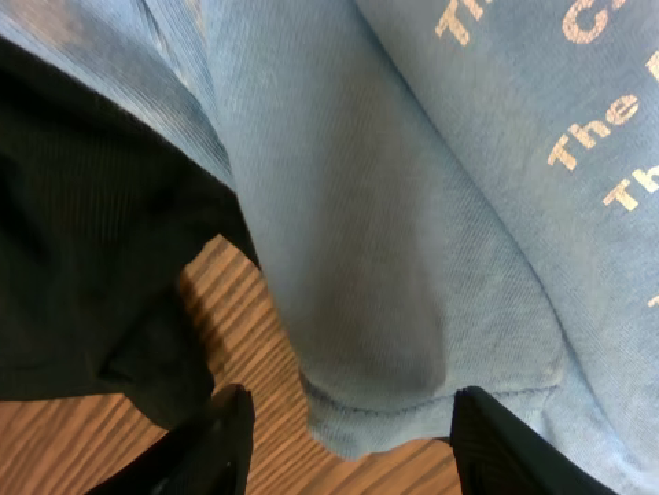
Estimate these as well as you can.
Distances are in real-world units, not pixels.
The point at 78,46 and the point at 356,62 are fifty millimetres apart.
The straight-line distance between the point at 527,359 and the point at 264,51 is ninety-five millimetres.
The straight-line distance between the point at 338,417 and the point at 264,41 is eighty millimetres.
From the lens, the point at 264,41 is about eighty-four millimetres away.
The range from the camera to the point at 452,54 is eighty-five millimetres.
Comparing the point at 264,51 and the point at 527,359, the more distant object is the point at 527,359.
